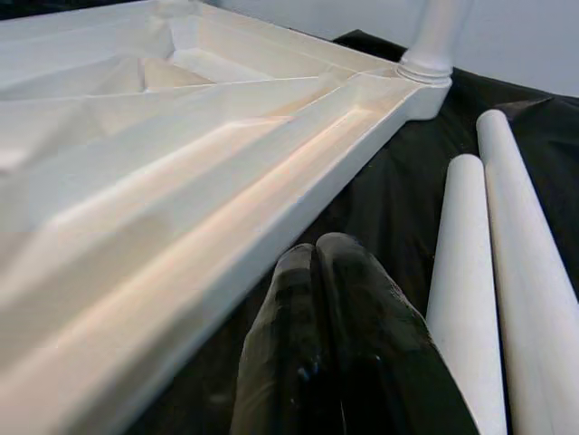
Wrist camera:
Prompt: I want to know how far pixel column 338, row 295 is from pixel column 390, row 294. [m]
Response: My estimate is 0.009 metres.

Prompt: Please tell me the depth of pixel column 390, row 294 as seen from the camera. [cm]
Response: That's 6.6 centimetres.

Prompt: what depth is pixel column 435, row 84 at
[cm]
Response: Roughly 27.3 centimetres.

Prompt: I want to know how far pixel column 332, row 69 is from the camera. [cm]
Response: It's about 28.5 centimetres away.

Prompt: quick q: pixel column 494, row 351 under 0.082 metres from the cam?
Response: No.

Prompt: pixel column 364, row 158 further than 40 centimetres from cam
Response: No.

